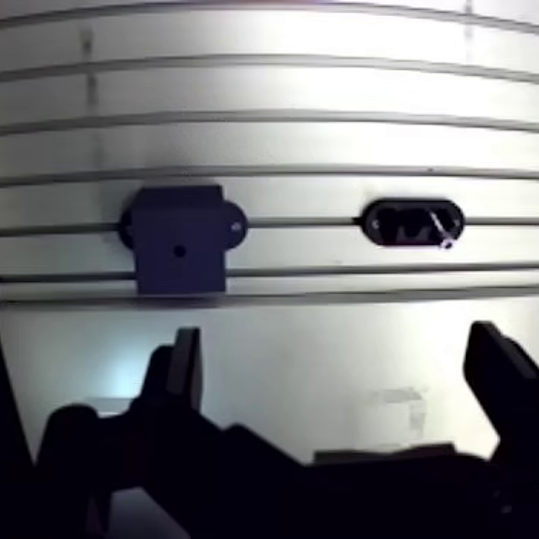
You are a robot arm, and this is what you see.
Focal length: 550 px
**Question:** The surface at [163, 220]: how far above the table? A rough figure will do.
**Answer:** It's 7 cm up.

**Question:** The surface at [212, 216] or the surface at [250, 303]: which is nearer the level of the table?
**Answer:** It's the surface at [250, 303].

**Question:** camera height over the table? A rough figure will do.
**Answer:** The camera is at 49 cm.

